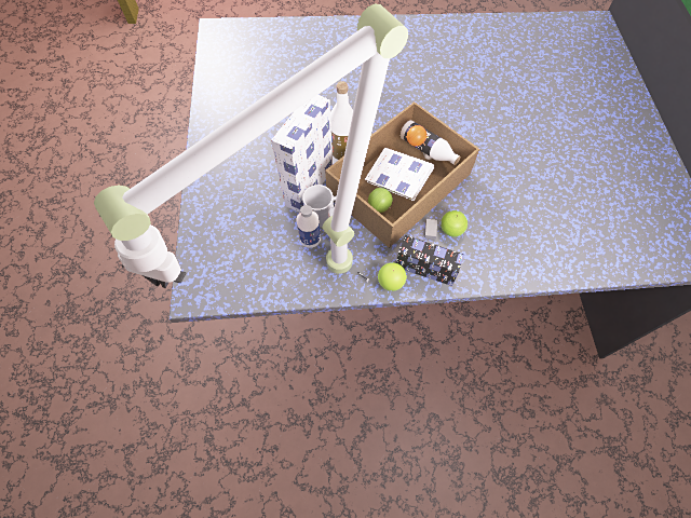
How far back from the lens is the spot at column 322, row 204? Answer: 1.43 m.
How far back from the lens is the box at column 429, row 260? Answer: 1.24 m.
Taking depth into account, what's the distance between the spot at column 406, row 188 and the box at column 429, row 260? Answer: 0.24 m.
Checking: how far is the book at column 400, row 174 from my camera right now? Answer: 1.38 m.
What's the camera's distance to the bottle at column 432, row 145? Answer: 1.42 m.
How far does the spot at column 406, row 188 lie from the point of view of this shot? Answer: 1.35 m.
